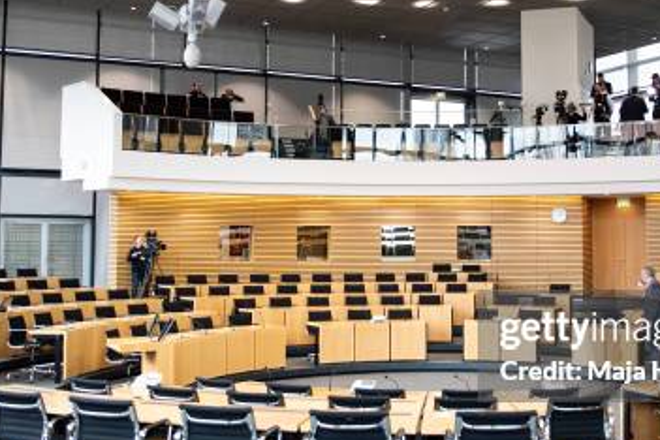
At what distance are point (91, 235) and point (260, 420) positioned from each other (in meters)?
16.3

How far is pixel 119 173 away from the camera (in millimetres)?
16685

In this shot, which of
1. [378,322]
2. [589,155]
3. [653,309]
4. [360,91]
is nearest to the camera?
[653,309]

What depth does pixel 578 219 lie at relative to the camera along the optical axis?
1977cm

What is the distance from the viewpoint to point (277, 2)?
20.7m

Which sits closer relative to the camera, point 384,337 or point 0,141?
point 384,337

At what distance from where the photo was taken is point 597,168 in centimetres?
1741

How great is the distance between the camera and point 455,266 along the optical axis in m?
20.1

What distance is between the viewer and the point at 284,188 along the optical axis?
1809 centimetres

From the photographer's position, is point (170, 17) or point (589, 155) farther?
point (589, 155)

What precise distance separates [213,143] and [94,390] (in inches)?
407

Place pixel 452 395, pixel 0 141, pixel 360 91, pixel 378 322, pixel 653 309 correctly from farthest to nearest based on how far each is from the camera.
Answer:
pixel 360 91 → pixel 0 141 → pixel 378 322 → pixel 653 309 → pixel 452 395

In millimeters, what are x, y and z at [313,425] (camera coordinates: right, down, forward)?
(-111, 1379, 5735)

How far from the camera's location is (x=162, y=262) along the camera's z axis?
19.9 m

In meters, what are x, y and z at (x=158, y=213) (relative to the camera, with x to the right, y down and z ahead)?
(-3.90, -0.15, 19.78)

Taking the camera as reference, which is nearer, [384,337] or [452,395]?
[452,395]

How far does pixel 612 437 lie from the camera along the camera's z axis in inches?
260

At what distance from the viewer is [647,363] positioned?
31.8ft

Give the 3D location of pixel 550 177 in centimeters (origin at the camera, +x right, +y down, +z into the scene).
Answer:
(465, -89, 1783)

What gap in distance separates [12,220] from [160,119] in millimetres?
5982

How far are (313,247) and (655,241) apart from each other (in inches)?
318

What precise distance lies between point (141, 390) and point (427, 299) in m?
8.51

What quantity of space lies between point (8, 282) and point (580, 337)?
35.7 ft
